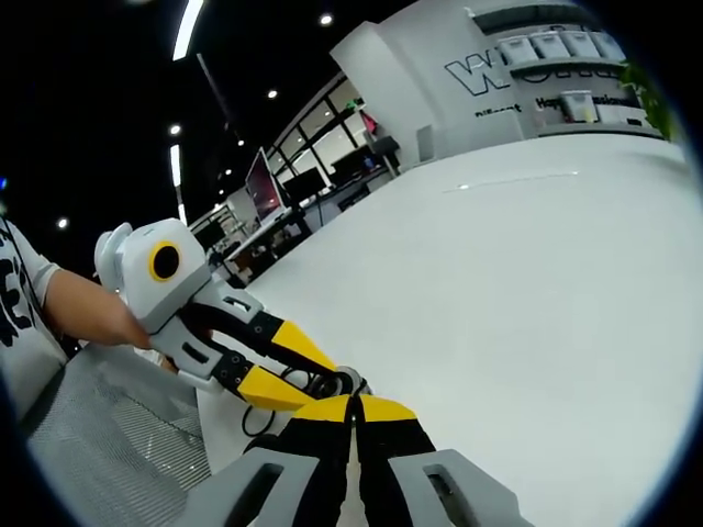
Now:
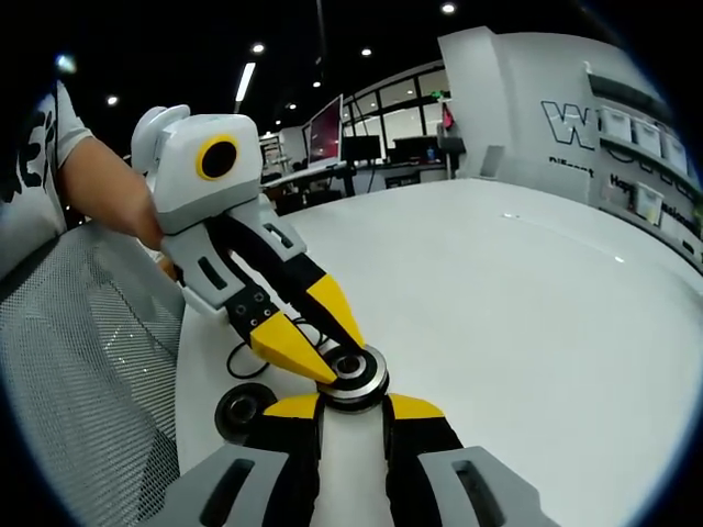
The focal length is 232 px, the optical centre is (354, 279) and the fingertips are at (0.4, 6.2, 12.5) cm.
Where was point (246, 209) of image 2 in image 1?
[205, 291]
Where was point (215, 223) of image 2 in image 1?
[186, 312]
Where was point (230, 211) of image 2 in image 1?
[193, 298]
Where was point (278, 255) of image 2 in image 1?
[241, 320]
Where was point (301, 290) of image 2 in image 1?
[269, 341]
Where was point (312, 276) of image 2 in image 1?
[273, 327]
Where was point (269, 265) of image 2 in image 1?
[242, 333]
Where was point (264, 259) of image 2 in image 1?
[236, 330]
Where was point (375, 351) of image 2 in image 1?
[347, 369]
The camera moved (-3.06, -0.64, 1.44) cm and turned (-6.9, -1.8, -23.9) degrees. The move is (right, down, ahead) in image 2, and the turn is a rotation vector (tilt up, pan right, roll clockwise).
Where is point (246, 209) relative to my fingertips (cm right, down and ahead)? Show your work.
Match in image 1: (205, 291)
Lens distortion: too large to triangulate
Depth ≈ 14.0 cm
Right of the camera ≈ -7.3 cm
Down from the camera ≈ -4.8 cm
Offset = (right, down, depth) - fingertips = (-7.3, -4.8, 14.0) - (0.4, 6.2, 12.5) = (-7.7, -11.0, 1.5) cm
Between the fingers? no
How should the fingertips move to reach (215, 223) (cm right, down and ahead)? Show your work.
Match in image 1: (186, 312)
Lens distortion: too large to triangulate
Depth ≈ 13.3 cm
Right of the camera ≈ -9.3 cm
Down from the camera ≈ -3.8 cm
Offset = (right, down, depth) - fingertips = (-9.3, -3.8, 13.3) - (0.4, 6.2, 12.5) = (-9.7, -10.0, 0.8) cm
Between the fingers? no
